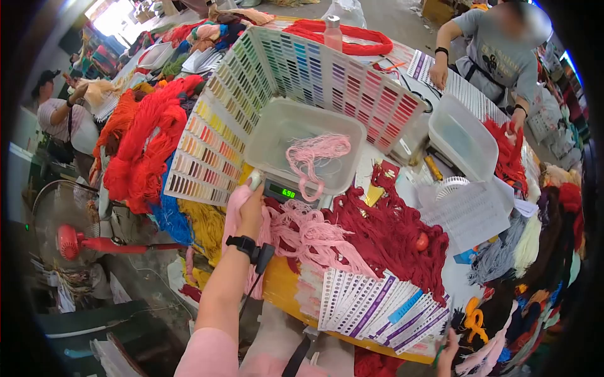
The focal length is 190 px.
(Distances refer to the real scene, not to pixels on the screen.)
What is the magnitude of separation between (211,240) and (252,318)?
0.855 metres

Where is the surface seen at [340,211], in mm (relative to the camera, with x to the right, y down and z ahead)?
(104, 62, 513)

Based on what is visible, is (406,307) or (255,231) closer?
(255,231)

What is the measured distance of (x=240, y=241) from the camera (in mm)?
366

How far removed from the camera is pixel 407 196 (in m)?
0.536

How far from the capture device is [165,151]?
494 millimetres

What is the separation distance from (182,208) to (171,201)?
0.047 meters

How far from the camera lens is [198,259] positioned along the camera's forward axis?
1.015 m

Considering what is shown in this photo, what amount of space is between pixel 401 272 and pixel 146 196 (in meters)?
0.854

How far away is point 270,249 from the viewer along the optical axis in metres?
0.412

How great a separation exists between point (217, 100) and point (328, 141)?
306mm

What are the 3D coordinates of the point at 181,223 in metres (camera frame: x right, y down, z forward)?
(-0.405, 0.116, 0.551)

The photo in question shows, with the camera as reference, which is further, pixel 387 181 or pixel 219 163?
pixel 387 181

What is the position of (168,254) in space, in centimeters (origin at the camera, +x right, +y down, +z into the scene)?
(-100.8, 49.2, 114.1)

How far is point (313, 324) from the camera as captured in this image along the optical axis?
501mm

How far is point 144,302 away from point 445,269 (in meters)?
2.122

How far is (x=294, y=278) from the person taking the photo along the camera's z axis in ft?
1.760

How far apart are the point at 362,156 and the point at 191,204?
0.548 metres

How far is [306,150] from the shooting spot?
51.8 cm

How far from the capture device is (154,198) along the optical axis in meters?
0.517

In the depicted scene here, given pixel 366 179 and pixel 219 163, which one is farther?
pixel 366 179
